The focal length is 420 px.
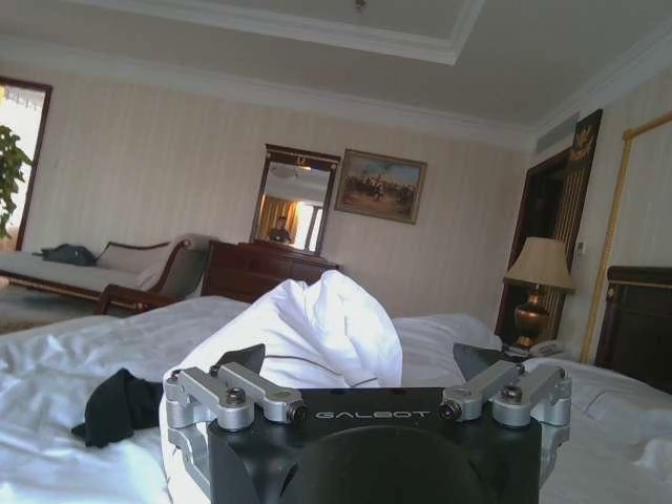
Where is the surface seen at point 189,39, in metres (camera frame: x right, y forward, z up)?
(-1.190, 3.323, 1.755)

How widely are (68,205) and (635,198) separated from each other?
15.151 feet

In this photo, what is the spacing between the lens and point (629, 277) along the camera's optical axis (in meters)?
1.962

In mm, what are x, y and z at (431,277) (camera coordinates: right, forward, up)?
(872, 3842, -196)

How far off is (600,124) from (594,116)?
76mm

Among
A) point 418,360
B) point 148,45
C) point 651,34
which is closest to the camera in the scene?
point 418,360

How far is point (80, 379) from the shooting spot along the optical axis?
2.633 ft

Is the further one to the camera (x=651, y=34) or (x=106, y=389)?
(x=651, y=34)

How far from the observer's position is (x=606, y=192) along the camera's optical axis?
2.414 m

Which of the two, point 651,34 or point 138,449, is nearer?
point 138,449

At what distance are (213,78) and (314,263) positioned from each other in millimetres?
2067

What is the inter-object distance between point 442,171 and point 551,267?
5.338 feet

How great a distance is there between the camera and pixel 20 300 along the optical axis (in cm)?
351.5

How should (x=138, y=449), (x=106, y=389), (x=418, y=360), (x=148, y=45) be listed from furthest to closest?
(x=148, y=45) → (x=418, y=360) → (x=106, y=389) → (x=138, y=449)

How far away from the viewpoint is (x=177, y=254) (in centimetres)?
331.1

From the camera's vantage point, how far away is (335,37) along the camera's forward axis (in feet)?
9.641

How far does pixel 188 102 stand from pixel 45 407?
12.721 ft

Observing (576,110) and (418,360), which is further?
(576,110)

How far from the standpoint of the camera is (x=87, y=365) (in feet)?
2.983

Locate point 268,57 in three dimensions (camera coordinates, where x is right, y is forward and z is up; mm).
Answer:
(-561, 3369, 1630)

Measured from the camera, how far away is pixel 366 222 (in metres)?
3.887

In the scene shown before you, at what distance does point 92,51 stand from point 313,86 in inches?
86.32

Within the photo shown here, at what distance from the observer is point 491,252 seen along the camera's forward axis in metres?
3.805
